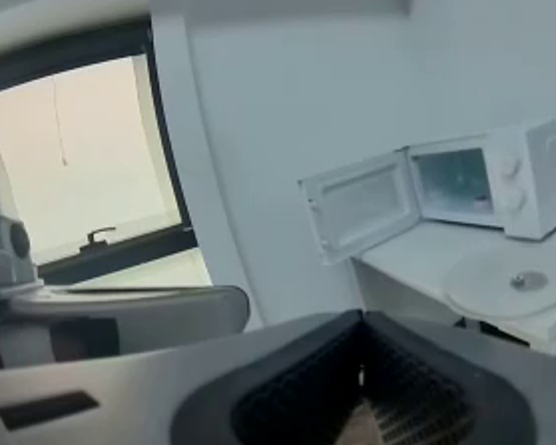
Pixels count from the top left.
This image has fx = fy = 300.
- less depth (the point at (150, 164) vs the point at (501, 60)): the point at (501, 60)
- the point at (188, 278) or the point at (321, 350) nearer camera: the point at (321, 350)
- the point at (399, 90) depth: 105.0 centimeters
- farther of the point at (503, 208) and the point at (373, 240): the point at (373, 240)
- Euclidean distance the point at (321, 350) to the point at (503, 208): 63.9 centimeters
